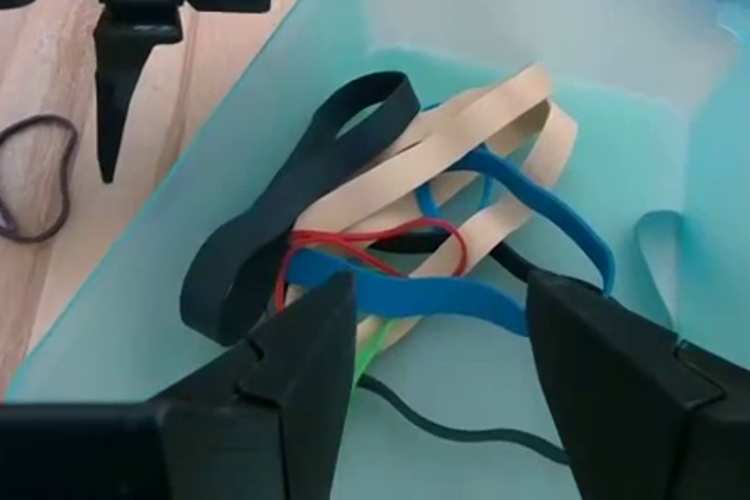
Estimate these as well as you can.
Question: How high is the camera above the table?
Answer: 21.0 cm

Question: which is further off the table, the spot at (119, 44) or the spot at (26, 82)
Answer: the spot at (119, 44)

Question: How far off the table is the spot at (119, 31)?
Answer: 7.7 cm

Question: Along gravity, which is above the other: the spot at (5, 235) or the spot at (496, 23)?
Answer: the spot at (496, 23)

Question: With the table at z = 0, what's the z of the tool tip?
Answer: 11.0 cm

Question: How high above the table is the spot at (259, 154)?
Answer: 1.6 cm

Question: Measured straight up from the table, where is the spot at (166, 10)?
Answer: 8.3 cm

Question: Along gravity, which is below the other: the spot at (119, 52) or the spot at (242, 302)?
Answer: the spot at (242, 302)

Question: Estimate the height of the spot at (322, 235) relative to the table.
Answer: 3.3 cm

